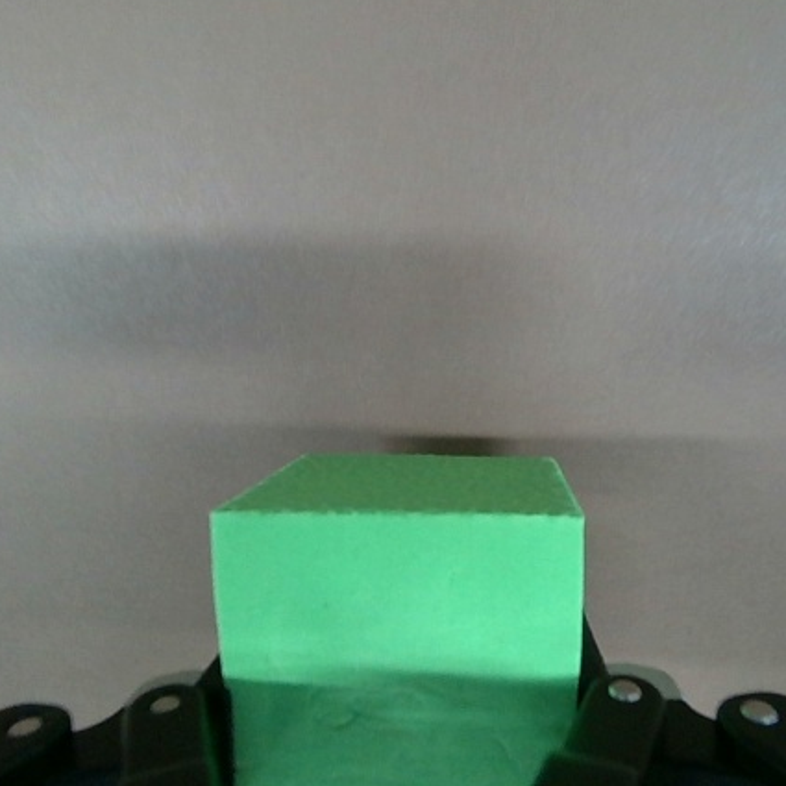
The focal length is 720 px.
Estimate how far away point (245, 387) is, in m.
0.198
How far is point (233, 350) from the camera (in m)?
0.197
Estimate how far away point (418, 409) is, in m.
0.195
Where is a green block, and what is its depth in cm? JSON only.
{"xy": [400, 592], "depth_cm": 11.0}
